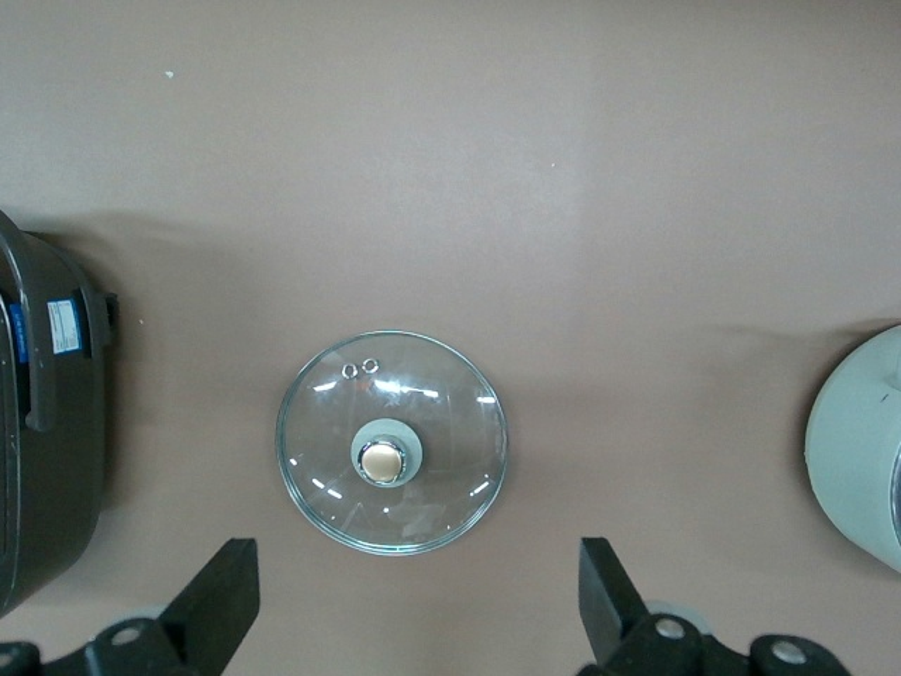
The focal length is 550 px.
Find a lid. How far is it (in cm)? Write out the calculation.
Pixel: (392, 430)
Edges: (276, 442), (506, 442)
Span in the image = 506 - 276 = 230 px
True span ≈ 23.8 cm
Depth = focal length * true span / span in the image = 550 * 23.8 / 230 = 56.9 cm
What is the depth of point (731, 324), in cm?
54.3
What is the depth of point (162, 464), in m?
0.578
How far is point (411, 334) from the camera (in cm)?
55.2
